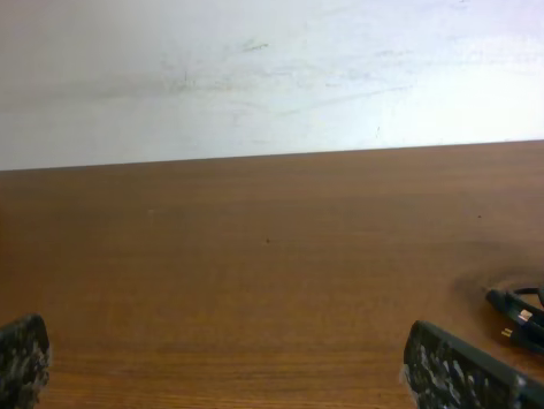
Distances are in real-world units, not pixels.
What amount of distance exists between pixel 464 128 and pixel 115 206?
53.7cm

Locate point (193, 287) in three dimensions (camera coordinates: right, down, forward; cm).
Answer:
(-7.7, 8.1, 35.8)

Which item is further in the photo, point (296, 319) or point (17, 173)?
point (17, 173)

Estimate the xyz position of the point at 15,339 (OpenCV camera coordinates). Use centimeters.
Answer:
(-5.5, 2.9, 7.5)

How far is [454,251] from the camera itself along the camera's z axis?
0.39 m

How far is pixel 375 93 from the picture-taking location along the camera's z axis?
0.58 meters

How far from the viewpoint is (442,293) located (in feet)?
1.11

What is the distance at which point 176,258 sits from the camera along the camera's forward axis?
1.309 ft

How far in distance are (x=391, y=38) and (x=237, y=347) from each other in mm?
464

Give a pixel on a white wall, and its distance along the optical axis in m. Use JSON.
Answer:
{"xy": [268, 78], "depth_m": 0.566}

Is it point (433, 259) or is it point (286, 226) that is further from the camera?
point (286, 226)

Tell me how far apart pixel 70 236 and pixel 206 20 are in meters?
0.35

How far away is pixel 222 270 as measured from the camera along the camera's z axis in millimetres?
379

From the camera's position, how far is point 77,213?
493 millimetres

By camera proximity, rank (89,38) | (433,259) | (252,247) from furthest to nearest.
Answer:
1. (89,38)
2. (252,247)
3. (433,259)

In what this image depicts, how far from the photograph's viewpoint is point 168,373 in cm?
27.7

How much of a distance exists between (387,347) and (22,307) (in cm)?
33.6

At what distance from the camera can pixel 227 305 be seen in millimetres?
335
